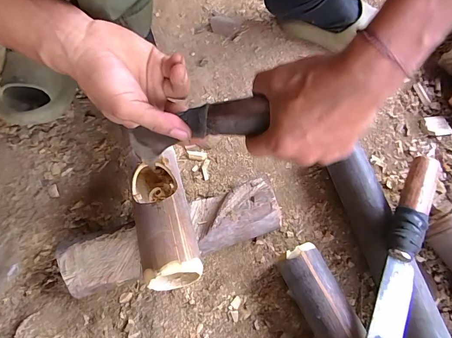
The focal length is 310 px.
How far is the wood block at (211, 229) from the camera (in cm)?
40.8
